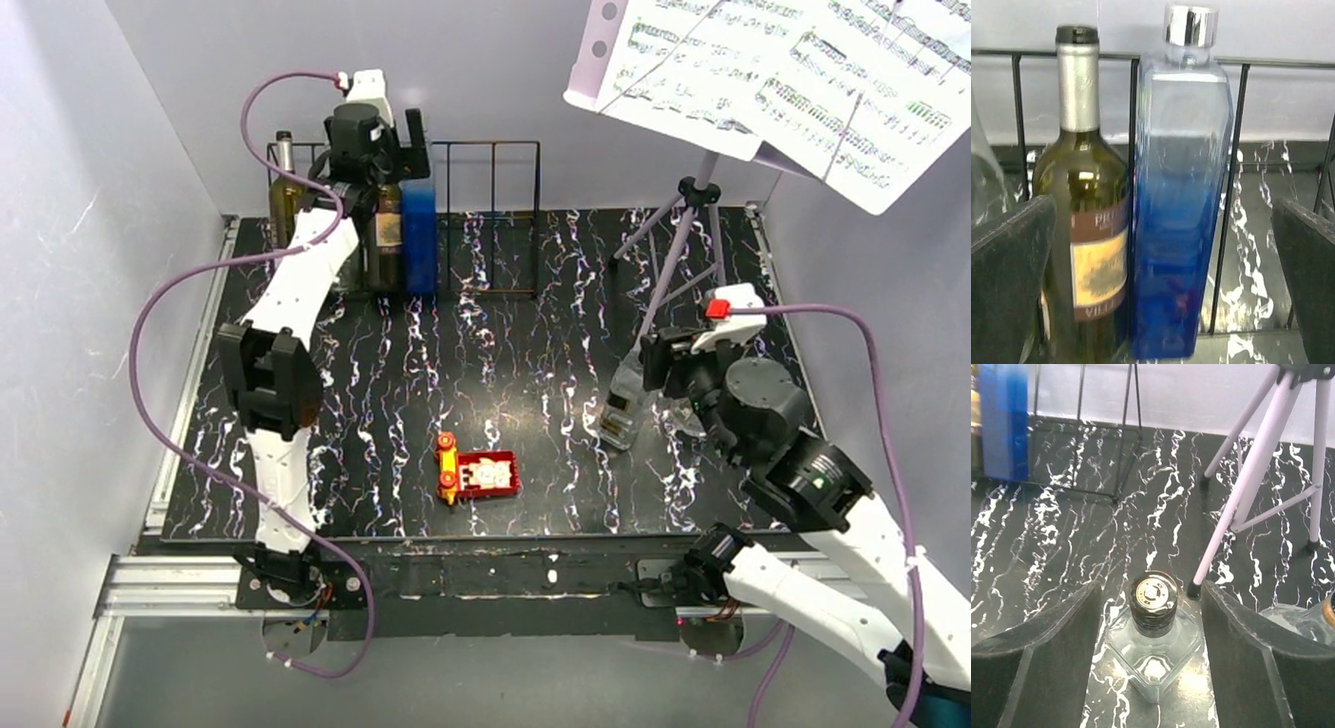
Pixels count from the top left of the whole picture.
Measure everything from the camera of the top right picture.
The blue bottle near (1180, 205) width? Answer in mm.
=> My estimate is 62 millimeters.
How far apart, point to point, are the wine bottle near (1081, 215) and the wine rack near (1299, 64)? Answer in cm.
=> I get 20 centimeters.
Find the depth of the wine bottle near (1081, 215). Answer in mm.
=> The camera is 262 millimeters from the wine bottle near (1081, 215).
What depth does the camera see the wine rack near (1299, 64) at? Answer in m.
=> I'd say 0.29 meters.
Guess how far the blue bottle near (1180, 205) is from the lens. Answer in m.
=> Roughly 0.27 meters from the viewpoint.
